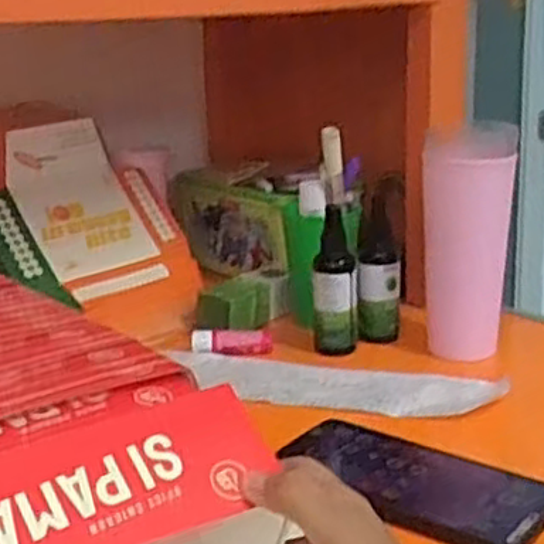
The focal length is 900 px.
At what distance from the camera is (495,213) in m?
0.724

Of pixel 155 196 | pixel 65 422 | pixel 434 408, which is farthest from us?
pixel 155 196

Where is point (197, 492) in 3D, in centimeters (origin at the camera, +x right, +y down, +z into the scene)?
(-2.9, 8.6, 35.2)

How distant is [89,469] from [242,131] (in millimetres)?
802

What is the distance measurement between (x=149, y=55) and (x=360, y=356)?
0.436m

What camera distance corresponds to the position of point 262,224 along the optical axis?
914mm

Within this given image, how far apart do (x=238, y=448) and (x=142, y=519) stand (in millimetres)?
52

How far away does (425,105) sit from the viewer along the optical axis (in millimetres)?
802

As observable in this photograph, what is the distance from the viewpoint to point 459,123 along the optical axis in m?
0.818

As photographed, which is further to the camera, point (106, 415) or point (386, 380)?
point (386, 380)

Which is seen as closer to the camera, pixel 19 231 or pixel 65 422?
pixel 65 422

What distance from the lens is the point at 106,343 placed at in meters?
0.453

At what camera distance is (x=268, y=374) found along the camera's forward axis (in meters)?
0.712

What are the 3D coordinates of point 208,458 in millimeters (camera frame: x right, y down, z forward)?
(-25, 75, 363)

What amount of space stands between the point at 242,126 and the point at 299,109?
0.352 feet

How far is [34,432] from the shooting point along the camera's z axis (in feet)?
1.221

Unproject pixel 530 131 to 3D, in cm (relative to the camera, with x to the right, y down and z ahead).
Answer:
(49.6, -27.1, 169.4)

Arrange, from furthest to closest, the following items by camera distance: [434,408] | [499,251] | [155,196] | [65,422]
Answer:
[155,196], [499,251], [434,408], [65,422]

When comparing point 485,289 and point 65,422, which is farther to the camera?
point 485,289

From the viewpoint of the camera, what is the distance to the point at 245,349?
76.1 centimetres

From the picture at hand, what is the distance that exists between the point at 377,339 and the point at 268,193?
0.215 metres

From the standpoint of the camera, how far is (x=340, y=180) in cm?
76.5

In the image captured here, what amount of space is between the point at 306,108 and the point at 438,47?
0.251 m
